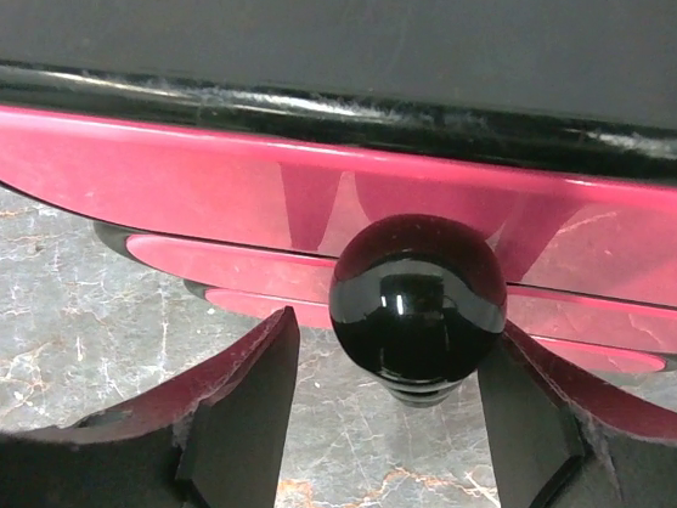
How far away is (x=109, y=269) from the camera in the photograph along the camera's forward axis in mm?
273

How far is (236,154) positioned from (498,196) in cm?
4.1

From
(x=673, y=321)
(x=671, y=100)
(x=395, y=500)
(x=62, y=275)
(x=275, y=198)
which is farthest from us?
(x=62, y=275)

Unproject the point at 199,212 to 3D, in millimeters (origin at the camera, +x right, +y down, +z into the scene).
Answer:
(-27, -8, 107)

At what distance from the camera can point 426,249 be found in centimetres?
8.7

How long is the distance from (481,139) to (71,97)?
2.36 inches

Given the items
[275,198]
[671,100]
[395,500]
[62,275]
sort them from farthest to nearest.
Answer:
1. [62,275]
2. [395,500]
3. [275,198]
4. [671,100]

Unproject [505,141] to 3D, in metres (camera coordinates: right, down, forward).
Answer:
(0.023, -0.015, 0.070)

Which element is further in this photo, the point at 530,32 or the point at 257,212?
the point at 257,212

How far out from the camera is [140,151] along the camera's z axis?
87 millimetres

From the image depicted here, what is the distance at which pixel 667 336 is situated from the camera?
13.0 cm

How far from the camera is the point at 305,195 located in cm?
9.0

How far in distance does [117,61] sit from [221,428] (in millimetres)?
58

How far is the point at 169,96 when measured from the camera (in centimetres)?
7.7

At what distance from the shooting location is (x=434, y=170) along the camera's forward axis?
76 millimetres

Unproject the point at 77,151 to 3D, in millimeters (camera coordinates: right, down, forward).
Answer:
(-43, -17, 92)

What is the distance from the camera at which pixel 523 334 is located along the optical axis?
115mm

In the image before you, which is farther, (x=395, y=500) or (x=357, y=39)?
(x=395, y=500)

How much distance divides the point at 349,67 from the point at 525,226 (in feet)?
0.127

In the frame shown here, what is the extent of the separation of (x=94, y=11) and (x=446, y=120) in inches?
2.18

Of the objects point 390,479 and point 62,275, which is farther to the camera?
point 62,275

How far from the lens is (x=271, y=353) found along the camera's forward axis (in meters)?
0.120
